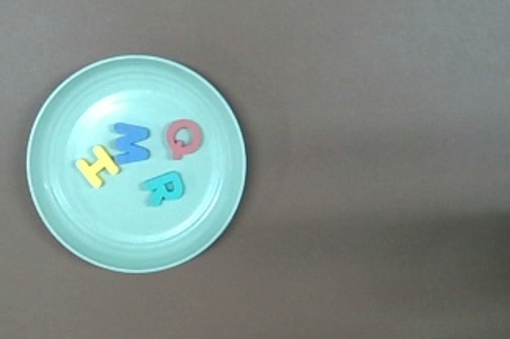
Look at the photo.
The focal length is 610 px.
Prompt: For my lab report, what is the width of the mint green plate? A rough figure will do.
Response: 20 centimetres.

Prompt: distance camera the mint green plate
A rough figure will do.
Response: 58 centimetres.

